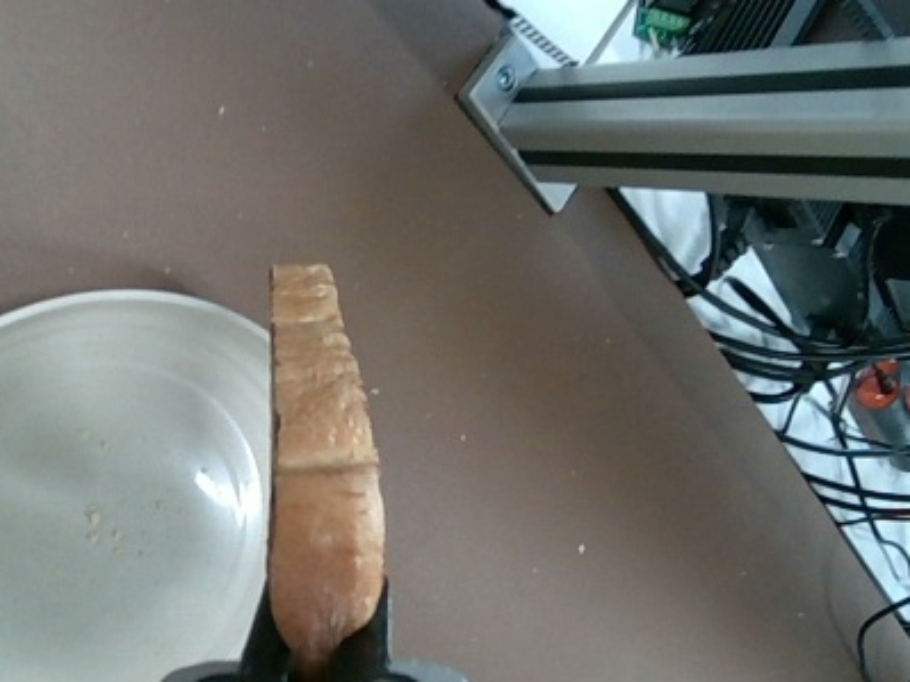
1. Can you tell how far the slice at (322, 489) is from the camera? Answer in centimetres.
Depth: 13.8 cm.
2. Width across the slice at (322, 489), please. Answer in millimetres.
Just about 17 mm.
